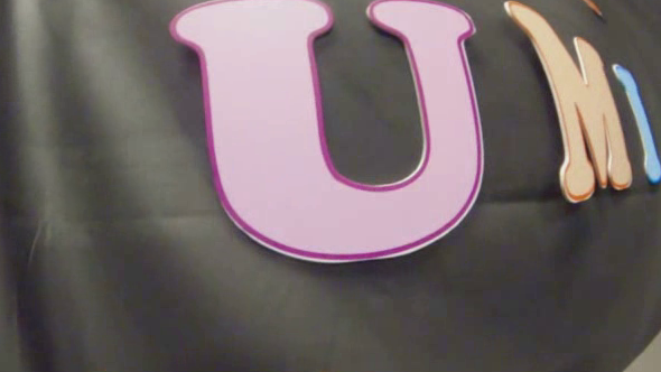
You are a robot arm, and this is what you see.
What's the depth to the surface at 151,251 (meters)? 0.279 meters.
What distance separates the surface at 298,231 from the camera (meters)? 0.310 meters.
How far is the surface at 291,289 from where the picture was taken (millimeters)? 307 millimeters.
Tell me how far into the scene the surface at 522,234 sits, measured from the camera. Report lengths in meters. 0.371 meters.
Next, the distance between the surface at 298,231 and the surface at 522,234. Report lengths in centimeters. 25.6 centimeters.
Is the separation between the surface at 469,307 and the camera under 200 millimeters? No.
